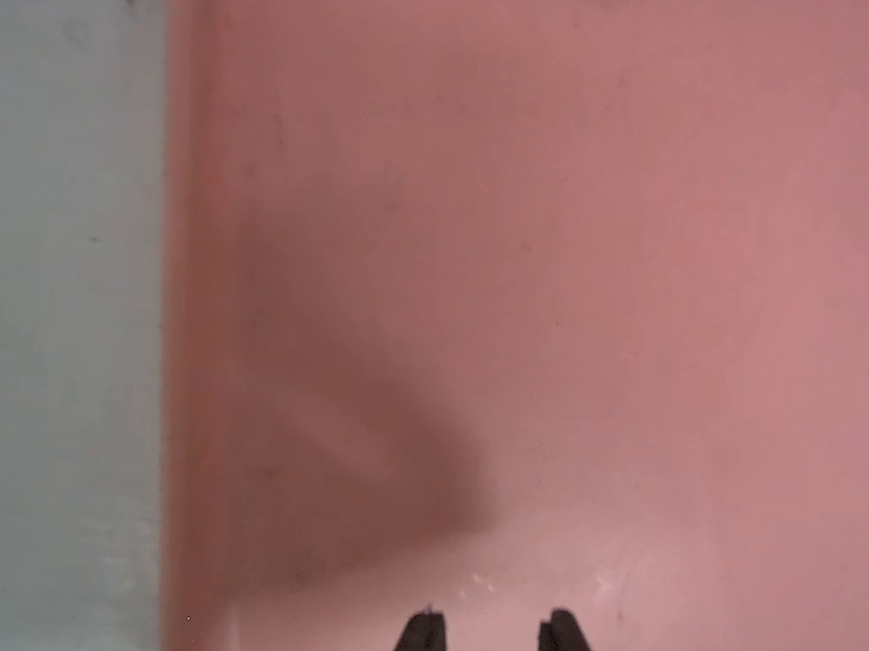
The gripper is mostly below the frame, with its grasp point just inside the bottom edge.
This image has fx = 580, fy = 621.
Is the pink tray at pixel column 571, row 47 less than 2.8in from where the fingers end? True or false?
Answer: False.
